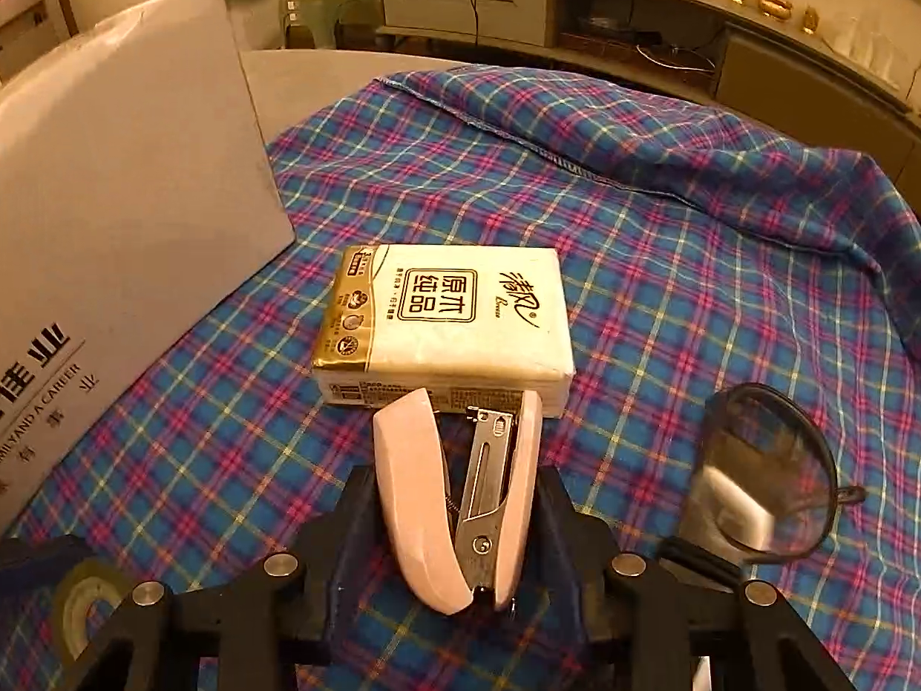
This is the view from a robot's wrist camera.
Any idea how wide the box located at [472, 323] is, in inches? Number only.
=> 2.8
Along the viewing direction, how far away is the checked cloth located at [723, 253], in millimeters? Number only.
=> 176
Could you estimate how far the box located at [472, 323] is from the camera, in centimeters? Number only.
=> 12.8
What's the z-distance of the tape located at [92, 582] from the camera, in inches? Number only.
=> 4.1
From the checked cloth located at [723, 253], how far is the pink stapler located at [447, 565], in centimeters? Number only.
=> 17.4
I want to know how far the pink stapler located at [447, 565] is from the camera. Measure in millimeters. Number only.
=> 96
